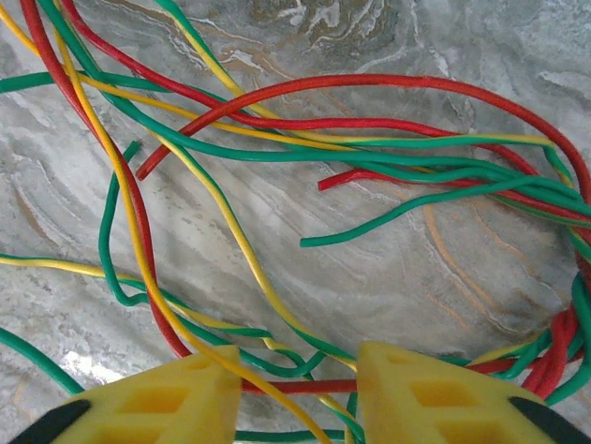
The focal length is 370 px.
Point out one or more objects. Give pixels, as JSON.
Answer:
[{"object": "red wire", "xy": [304, 385]}]

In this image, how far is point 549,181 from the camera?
11.1cm

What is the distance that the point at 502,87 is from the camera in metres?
0.123

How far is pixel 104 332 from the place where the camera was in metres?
0.116

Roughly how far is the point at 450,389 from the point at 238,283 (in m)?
0.068

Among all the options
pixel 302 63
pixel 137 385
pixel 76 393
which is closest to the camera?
pixel 137 385

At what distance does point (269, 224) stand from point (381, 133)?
0.156 feet

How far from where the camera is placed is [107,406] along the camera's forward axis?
0.207 ft

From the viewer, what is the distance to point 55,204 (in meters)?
0.118

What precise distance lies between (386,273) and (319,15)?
0.089m

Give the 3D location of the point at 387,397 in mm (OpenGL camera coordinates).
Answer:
(17, -33, -69)

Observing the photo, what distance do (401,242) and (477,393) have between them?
0.193 ft

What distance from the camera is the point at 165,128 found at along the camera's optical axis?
0.108m

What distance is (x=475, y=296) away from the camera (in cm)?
11.8

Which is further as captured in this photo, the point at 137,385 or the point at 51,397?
the point at 51,397

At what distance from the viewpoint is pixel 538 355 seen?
0.358 ft

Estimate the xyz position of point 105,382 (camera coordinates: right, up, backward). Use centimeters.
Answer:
(-6.0, -5.1, -11.5)

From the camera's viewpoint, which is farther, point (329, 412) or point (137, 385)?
point (329, 412)
